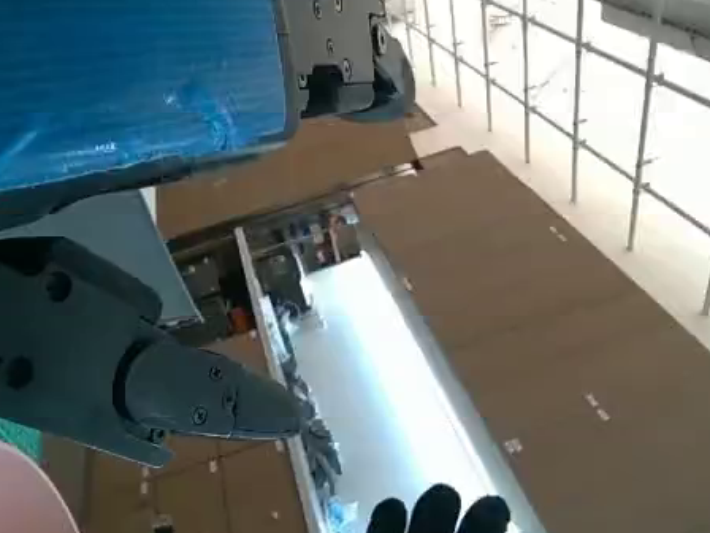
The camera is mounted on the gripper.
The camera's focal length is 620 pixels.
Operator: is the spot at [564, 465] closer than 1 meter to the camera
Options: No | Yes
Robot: No
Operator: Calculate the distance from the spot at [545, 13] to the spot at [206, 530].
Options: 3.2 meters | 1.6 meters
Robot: 3.2 meters
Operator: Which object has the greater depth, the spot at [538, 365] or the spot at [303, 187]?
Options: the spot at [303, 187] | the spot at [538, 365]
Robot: the spot at [303, 187]
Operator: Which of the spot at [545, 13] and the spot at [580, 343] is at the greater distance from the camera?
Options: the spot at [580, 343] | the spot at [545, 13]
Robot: the spot at [545, 13]
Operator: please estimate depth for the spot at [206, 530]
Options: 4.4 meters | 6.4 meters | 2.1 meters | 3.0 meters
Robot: 2.1 meters
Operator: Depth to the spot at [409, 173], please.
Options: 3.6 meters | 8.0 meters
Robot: 3.6 meters
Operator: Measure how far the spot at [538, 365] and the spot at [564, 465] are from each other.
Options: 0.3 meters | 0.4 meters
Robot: 0.4 meters
